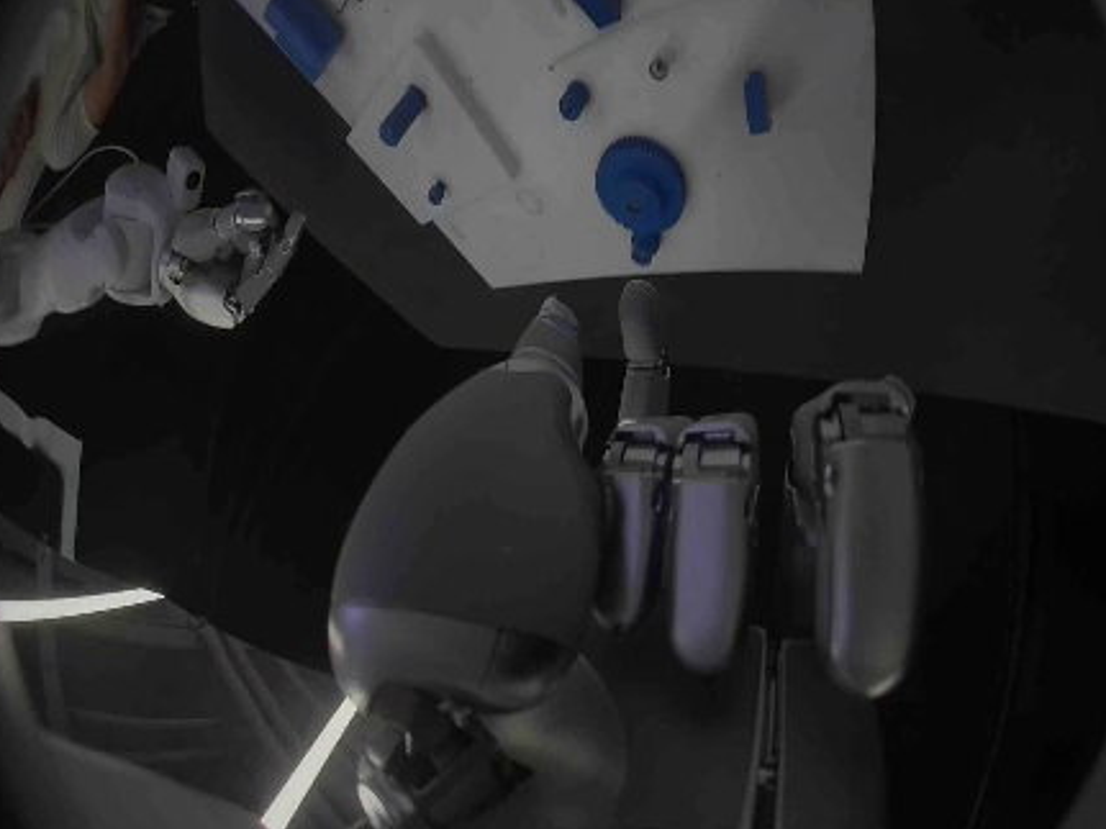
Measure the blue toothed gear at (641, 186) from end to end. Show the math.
Physical size ~ 5.7 cm
Endpoints: (615, 142), (666, 227)
Size in pixels = sqrt((666 - 615)**2 + (227 - 142)**2) = 99 px
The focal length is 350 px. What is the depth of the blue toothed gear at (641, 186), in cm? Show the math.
Depth = focal length * physical size / size in pixels = 350 * 5.7 / 99 = 20.2 cm
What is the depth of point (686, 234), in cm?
23.9
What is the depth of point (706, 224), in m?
0.223
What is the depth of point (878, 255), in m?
0.177
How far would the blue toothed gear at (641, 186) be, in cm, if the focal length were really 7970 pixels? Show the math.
Depth = focal length * physical size / size in pixels = 7970 * 5.7 / 99 = 458.9 cm
